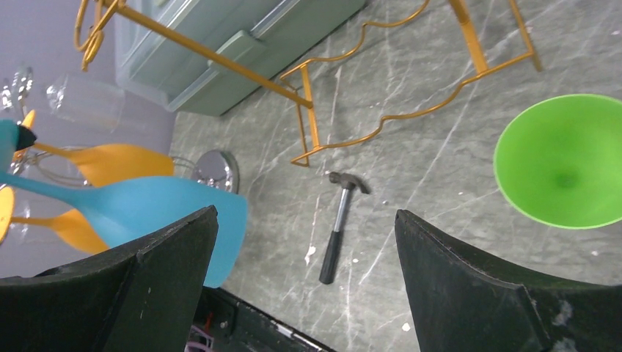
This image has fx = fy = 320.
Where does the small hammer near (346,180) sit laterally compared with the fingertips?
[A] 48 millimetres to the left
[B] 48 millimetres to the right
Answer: [B] 48 millimetres to the right
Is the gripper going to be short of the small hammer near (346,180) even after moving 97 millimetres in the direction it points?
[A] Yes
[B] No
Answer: [A] Yes
